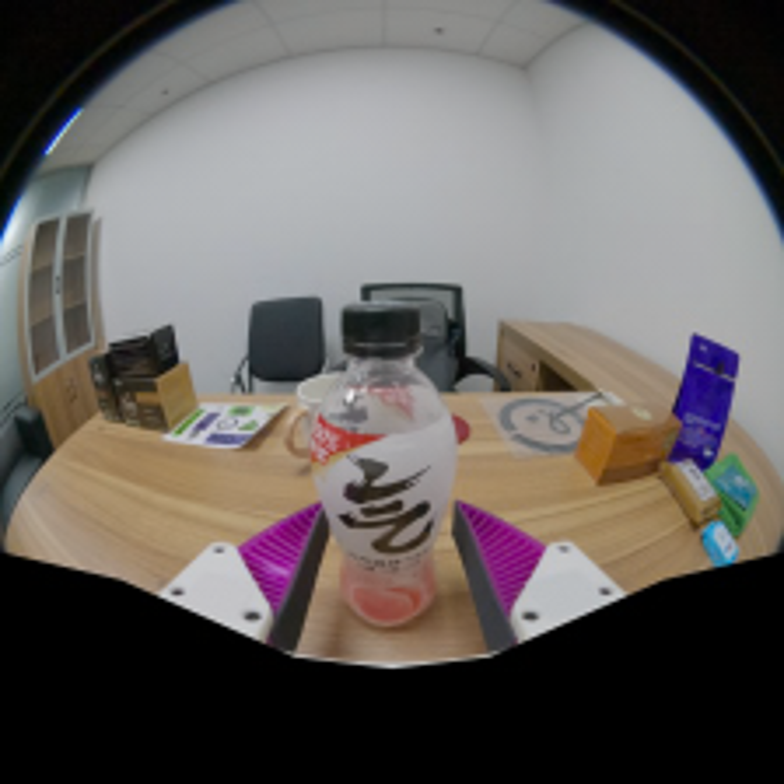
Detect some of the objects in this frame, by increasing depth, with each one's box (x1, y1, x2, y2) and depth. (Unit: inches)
- orange cardboard box: [574, 402, 679, 483], 10.4 in
- black box: [108, 326, 178, 378], 14.3 in
- white mug: [287, 371, 340, 458], 15.0 in
- black box: [112, 364, 200, 430], 15.3 in
- wooden cabinet: [497, 322, 592, 392], 39.6 in
- black office chair: [360, 284, 511, 392], 43.4 in
- black office chair: [231, 298, 329, 392], 52.5 in

